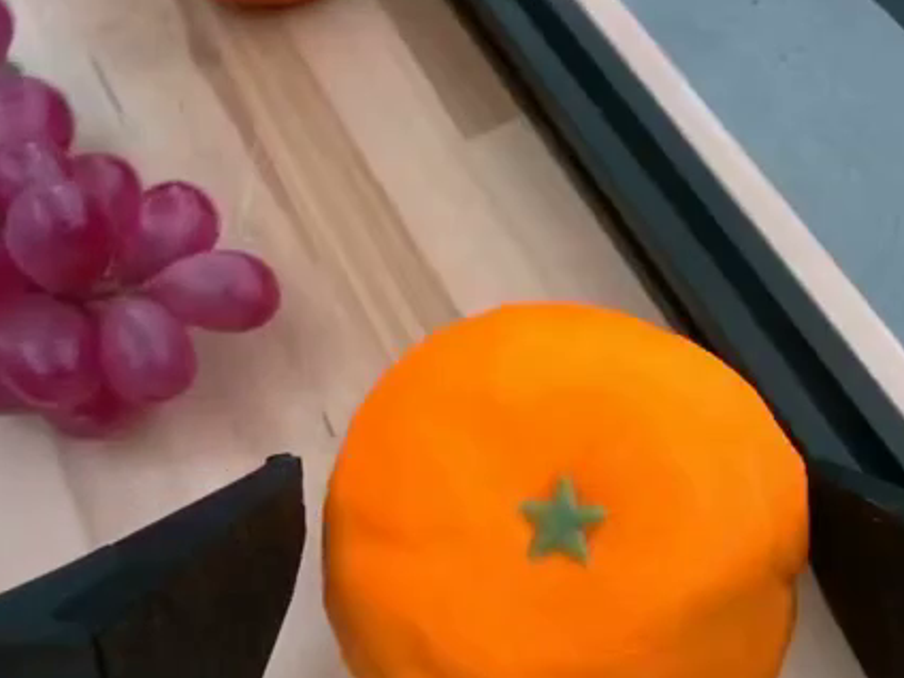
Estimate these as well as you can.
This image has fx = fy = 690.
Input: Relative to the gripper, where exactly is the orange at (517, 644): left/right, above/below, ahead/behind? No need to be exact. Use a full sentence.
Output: The TCP reaches the orange at (517, 644) after a tool-frame translation of 1 centimetre to the left, 0 centimetres down and 3 centimetres back.
